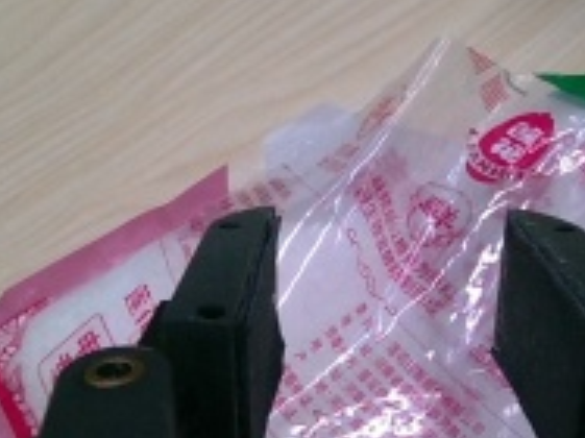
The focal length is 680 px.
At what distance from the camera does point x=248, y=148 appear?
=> 0.257 m.
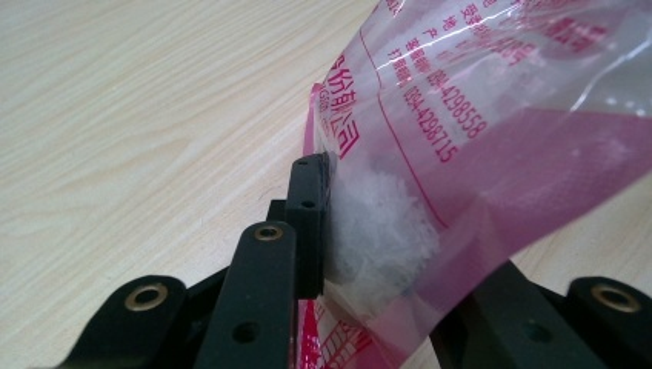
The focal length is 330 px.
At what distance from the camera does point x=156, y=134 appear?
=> 0.184 m.
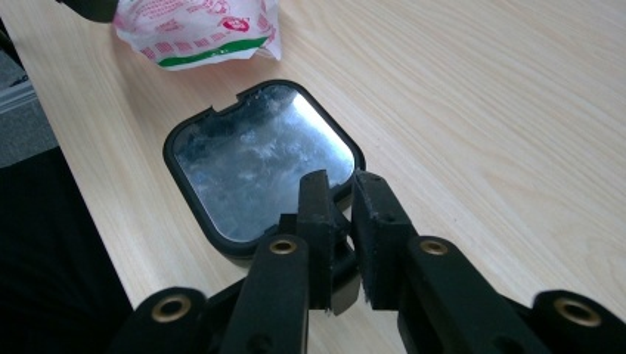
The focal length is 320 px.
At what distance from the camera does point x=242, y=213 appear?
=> 0.131 m.
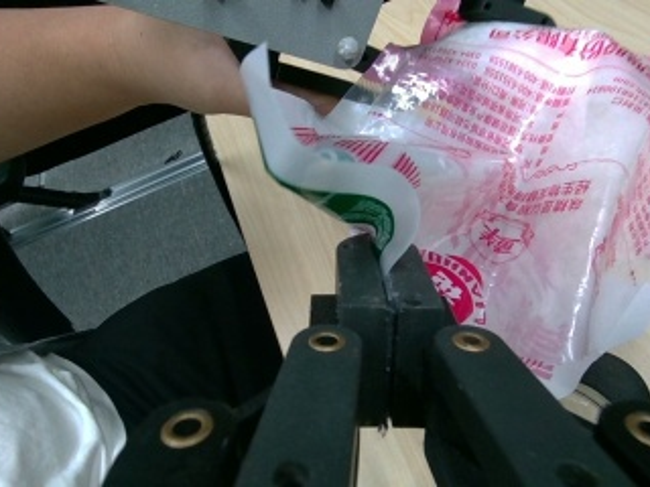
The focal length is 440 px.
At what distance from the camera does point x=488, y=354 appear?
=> 0.070 m.
